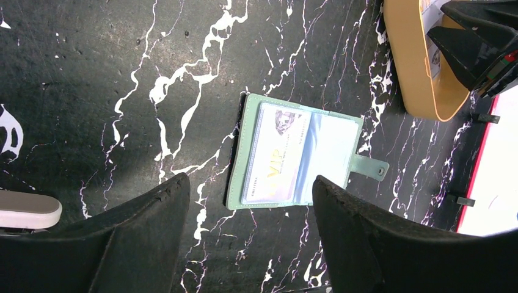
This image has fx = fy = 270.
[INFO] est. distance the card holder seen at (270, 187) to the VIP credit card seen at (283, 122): 6 cm
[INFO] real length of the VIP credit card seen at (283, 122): 9 cm
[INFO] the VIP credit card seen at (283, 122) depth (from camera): 24 cm
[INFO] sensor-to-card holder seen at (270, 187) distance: 25 cm
